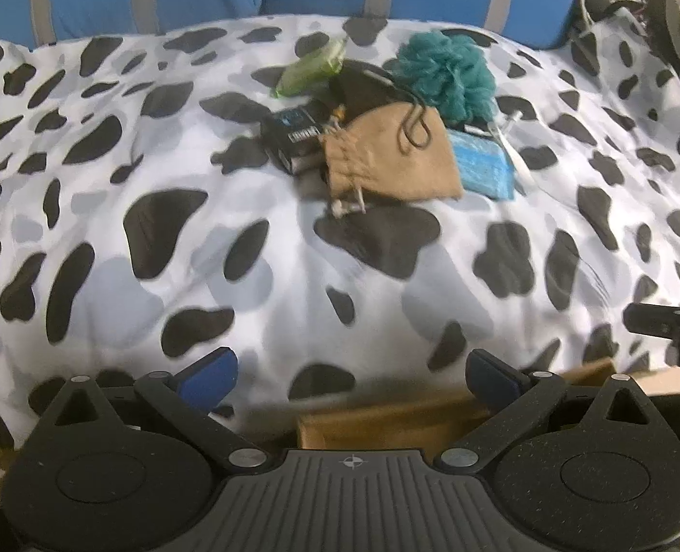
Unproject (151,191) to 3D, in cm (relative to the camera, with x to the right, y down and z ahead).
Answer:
(-17.3, -7.7, 28.9)

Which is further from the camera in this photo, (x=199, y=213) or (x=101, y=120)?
(x=101, y=120)

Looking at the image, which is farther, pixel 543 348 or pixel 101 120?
pixel 101 120

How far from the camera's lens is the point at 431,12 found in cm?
48.0

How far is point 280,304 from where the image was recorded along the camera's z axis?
25.9 centimetres

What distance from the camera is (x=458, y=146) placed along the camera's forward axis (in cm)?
33.8

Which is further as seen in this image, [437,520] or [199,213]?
[199,213]

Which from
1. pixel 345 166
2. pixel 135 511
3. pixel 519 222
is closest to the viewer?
pixel 135 511

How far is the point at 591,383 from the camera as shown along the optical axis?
0.249m

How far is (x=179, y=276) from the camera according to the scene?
0.261 meters

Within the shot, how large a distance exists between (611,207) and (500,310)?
0.224 m

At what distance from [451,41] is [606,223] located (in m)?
0.264

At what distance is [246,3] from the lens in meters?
0.445

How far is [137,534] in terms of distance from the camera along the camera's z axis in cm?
3.8

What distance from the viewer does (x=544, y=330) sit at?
11.16 inches

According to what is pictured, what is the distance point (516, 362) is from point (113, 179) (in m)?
0.421

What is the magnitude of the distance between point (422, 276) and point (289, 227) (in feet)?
0.371

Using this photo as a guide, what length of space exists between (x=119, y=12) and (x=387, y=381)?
662 mm

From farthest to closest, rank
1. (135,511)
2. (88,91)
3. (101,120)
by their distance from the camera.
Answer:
(88,91)
(101,120)
(135,511)

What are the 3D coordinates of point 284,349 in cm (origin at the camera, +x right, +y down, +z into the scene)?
(-4.0, 5.3, 25.2)

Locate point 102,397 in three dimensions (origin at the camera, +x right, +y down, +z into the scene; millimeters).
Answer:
(-61, 31, 74)

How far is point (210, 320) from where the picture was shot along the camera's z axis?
0.806ft

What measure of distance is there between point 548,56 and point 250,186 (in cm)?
63.3
